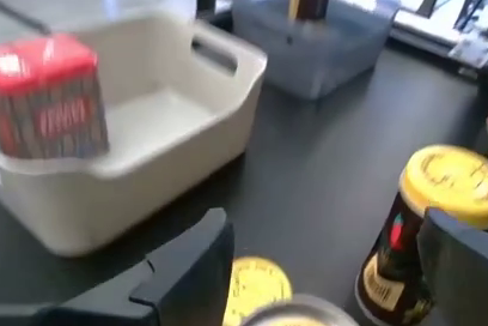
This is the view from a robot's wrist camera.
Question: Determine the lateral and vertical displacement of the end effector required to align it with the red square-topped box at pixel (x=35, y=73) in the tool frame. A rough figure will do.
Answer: Lining the jaws up with the red square-topped box requires a translation of 17 cm left and 3 cm up.

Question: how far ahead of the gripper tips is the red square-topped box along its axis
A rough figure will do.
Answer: The forward distance from the fingertips along the gripper's pointing direction to the red square-topped box is 15 cm.

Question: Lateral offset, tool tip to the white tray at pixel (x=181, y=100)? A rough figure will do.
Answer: Taken left-right from the claw, the white tray is located 12 cm left.

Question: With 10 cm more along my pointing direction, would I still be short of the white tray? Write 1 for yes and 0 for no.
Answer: 1

